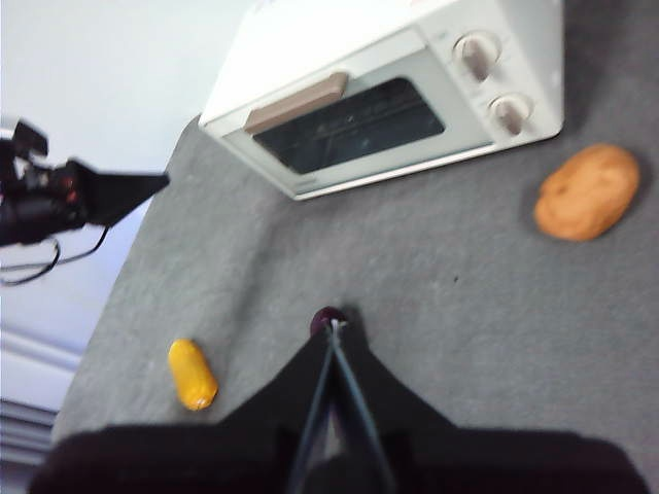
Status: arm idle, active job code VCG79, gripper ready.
What depth would a depth sensor at the camera report for the spot at (530, 288)?
Answer: roughly 0.426m
Estimate depth: the spot at (610, 69).
Answer: roughly 0.484m
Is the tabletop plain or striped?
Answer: Plain grey
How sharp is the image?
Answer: The image is somewhat soft and grainy, with the gripper in the foreground blurred.
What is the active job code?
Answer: VCG79
Is the potato at (587, 191) further away from the camera than the spot at (283, 130)?
Answer: no
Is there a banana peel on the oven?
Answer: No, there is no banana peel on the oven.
